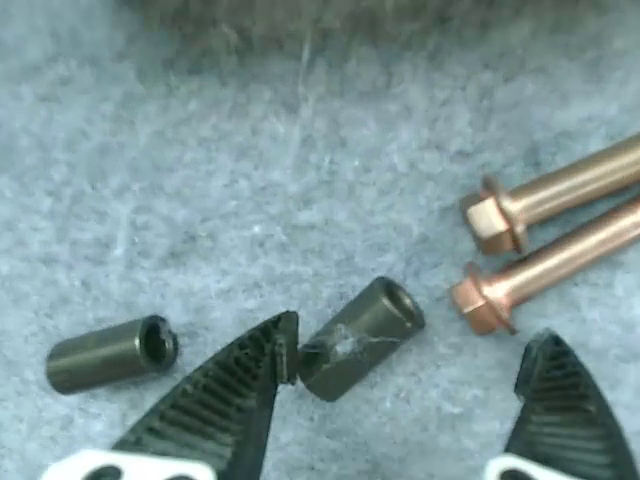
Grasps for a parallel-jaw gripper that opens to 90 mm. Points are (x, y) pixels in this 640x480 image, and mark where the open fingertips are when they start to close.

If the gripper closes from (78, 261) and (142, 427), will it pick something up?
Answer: Yes

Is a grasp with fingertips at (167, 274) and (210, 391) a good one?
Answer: No

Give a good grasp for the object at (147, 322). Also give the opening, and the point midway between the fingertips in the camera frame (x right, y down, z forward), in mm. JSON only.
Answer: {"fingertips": [[95, 288], [142, 402]], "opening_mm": 40, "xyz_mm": [-66, 33, 141]}

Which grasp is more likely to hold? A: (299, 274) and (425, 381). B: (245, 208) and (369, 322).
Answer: A

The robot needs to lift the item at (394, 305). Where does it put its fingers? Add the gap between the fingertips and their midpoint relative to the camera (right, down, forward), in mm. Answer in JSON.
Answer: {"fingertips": [[308, 282], [408, 382]], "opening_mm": 40, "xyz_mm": [8, 26, 126]}

